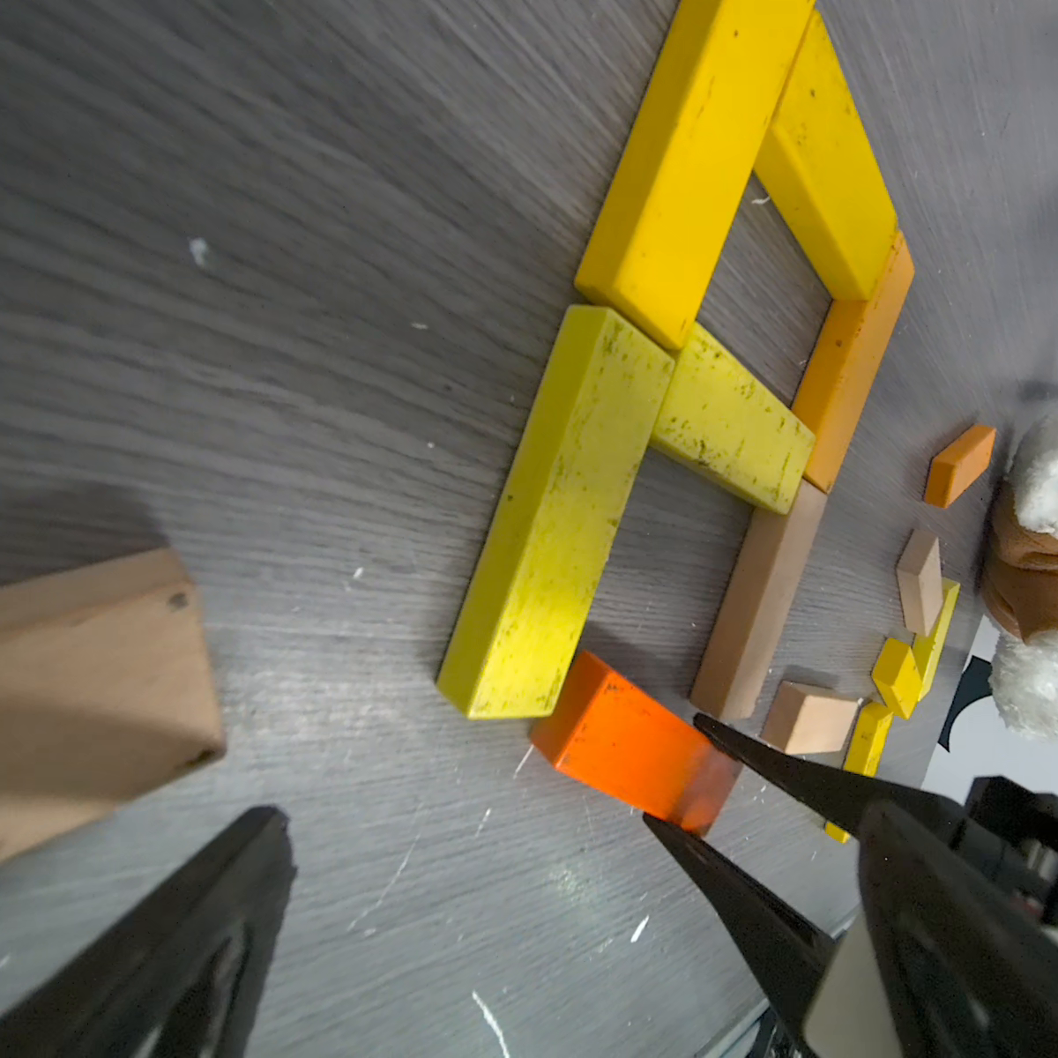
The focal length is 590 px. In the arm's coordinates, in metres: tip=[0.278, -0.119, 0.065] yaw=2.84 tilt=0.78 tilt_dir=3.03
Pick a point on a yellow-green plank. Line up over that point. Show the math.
Yellow-green plank: pixel (547, 520)
Going straight down, the gripper lands at: (395, 696)
Gap right in the picture ≈ 0.031 m
Gap up in the picture ≈ 0.035 m
Picture right, in the arm's axes = (cos(yaw), sin(yaw)) = (cos(2.84), sin(2.84)) = (-0.955, 0.297)
Picture up, in the arm's axes = (-sin(yaw), cos(yaw)) = (-0.297, -0.955)
Move = gap right * picture right + gap up * picture up = 0.031 * (-0.955, 0.297) + 0.035 * (-0.297, -0.955) = (-0.040, -0.024) m
New position = tip + move = (0.278, -0.119) + (-0.040, -0.024) = (0.238, -0.143) m
Distance to move = sqrt((-0.040)^2 + (-0.024)^2) = 0.047 m
Lined up already (within 0.02 m)? 0.047 >= 0.02, so no
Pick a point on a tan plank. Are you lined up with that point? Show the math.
Tan plank: pixel (759, 605)
Going straight down, the gripper lands at: (395, 696)
Gap right in the picture ≈ 0.135 m
Gap up in the picture ≈ -0.022 m, after correcting for the viewing angle (in raw pixels, the point is above the landing spot)
Picture right, in the arm's axes = (cos(yaw), sin(yaw)) = (cos(2.84), sin(2.84)) = (-0.955, 0.297)
Picture up, in the arm's axes = (-sin(yaw), cos(yaw)) = (-0.297, -0.955)
Move = gap right * picture right + gap up * picture up = 0.135 * (-0.955, 0.297) + (-0.022) * (-0.297, -0.955) = (-0.122, 0.061) m
New position = tip + move = (0.278, -0.119) + (-0.122, 0.061) = (0.156, -0.058) m
Distance to move = sqrt((-0.122)^2 + 0.061^2) = 0.136 m
Lined up (within 0.02 m)? 0.136 >= 0.02, so no
